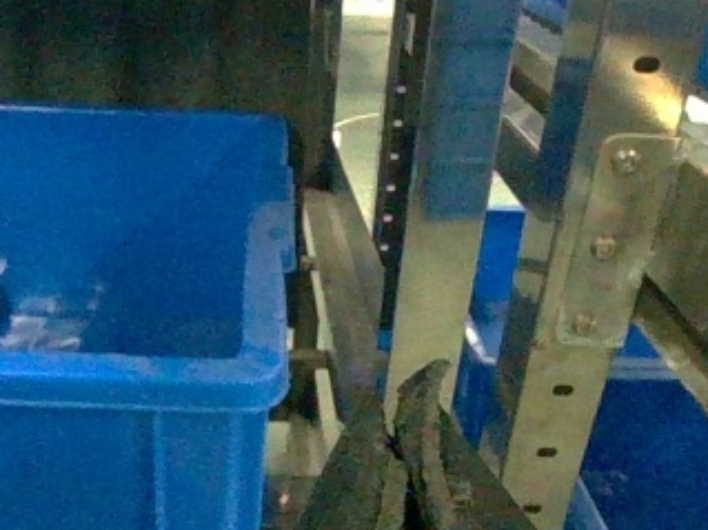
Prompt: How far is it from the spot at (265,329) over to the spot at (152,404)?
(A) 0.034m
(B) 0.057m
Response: (B)

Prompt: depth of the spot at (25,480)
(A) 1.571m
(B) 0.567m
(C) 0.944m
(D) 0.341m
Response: (D)

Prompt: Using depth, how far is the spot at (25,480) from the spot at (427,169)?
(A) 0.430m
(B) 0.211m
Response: (B)

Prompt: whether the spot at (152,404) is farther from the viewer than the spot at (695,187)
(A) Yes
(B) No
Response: (B)

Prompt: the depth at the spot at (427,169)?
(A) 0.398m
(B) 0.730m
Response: (A)

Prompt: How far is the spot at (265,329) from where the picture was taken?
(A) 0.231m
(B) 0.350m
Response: (B)

